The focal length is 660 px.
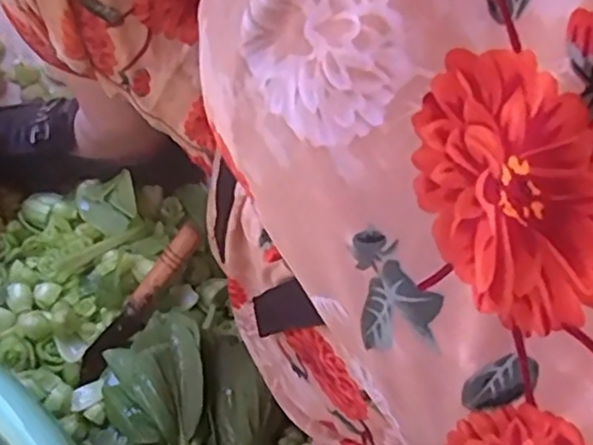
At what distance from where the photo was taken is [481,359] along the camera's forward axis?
7.80 inches

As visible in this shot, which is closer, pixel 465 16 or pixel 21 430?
pixel 465 16

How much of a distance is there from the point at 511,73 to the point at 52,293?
1.928ft

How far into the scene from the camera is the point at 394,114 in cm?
19.8

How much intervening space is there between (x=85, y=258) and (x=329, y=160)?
51.1 centimetres

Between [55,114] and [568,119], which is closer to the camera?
[568,119]

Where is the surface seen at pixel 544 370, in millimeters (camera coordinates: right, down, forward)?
(70, 42, 189)

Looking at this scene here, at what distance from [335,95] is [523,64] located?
0.056 metres

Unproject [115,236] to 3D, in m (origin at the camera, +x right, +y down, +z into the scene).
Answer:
(-0.186, 0.015, 0.680)

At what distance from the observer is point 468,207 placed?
0.635ft

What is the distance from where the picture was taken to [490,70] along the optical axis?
18.1cm

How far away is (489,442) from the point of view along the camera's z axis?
0.671 ft

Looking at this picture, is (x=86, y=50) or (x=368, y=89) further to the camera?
(x=86, y=50)

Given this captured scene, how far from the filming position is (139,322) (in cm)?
64.8

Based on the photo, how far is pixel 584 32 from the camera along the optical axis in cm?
15.7

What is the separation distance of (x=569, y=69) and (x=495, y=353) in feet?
0.273

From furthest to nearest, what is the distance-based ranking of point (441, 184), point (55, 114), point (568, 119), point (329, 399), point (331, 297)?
point (55, 114)
point (329, 399)
point (331, 297)
point (441, 184)
point (568, 119)

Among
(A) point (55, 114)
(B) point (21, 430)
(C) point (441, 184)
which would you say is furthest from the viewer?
(A) point (55, 114)

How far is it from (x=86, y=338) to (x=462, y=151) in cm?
55.2

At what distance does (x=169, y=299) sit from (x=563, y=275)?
524 mm

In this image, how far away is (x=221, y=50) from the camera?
0.242 metres

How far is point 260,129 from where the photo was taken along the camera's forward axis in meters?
0.231

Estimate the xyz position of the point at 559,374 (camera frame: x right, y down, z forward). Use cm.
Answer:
(7.3, 4.2, 18.6)
